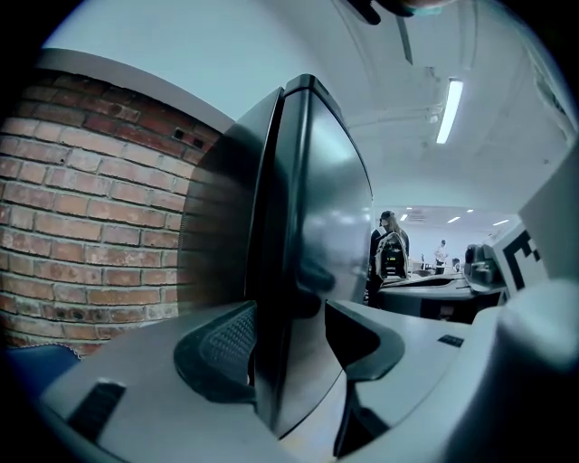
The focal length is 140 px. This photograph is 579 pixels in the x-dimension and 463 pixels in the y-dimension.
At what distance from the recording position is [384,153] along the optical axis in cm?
219.8

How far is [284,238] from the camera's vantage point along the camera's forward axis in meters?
0.09

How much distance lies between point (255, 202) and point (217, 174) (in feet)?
0.28

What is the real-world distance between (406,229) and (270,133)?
214.35 inches

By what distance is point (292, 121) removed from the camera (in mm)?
94

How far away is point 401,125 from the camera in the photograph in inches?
56.76

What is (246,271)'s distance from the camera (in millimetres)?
98

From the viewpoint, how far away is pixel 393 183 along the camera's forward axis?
2.47 metres

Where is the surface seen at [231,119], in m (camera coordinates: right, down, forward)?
(-0.197, -0.370, 0.348)

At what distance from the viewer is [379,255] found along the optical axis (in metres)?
1.19

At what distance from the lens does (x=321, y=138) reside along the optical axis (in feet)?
0.34

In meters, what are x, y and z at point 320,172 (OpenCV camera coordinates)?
(0.024, -0.049, 0.104)

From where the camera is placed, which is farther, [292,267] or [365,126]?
[365,126]

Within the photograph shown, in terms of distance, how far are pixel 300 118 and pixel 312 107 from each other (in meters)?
0.02

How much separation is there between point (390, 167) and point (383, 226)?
2088mm

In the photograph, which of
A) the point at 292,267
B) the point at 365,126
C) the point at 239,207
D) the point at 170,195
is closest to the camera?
the point at 292,267

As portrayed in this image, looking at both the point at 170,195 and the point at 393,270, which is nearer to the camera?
the point at 170,195

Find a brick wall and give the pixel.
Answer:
(90, 218)

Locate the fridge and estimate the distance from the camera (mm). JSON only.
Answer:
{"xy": [317, 208], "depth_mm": 102}
